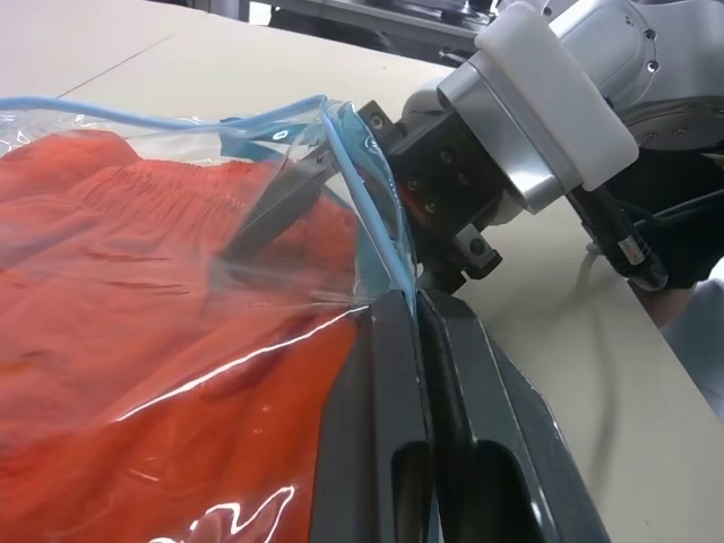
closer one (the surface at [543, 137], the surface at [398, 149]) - The surface at [543, 137].
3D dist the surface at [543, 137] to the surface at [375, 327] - 7.7 cm.
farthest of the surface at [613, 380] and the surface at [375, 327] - The surface at [613, 380].
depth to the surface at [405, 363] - 6.7 cm.
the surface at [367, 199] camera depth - 12.6 cm.
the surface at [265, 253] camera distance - 16.2 cm.
